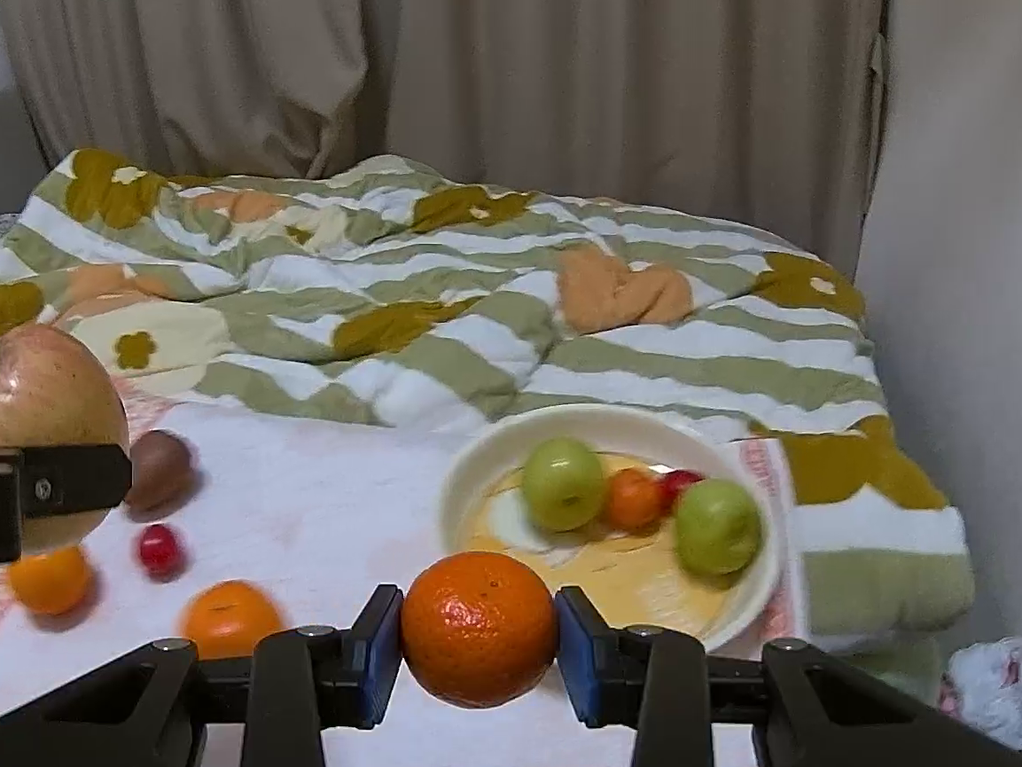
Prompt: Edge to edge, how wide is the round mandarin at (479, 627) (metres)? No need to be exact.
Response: roughly 0.03 m

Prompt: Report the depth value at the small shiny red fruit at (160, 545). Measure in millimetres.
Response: roughly 365 mm

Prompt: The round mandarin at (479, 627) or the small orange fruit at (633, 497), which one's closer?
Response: the round mandarin

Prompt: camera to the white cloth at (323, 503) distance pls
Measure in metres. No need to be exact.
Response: roughly 0.42 m

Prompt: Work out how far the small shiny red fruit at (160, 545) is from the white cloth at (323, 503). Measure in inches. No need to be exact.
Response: roughly 4 in

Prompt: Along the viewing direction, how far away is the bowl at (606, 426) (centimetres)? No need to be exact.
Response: roughly 44 cm

